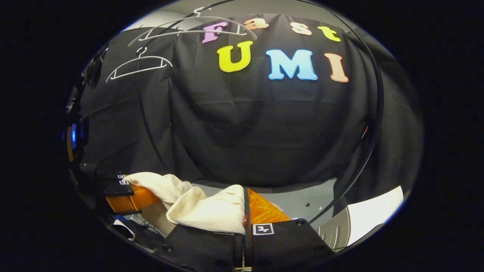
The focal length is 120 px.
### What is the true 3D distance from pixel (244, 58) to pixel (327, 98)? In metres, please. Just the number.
0.653

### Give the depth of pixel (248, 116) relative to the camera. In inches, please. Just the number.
31.4

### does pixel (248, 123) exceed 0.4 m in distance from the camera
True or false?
true

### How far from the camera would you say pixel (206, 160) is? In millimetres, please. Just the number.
1000

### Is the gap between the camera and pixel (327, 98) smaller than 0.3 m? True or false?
false

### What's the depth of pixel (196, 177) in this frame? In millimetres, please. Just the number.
1129

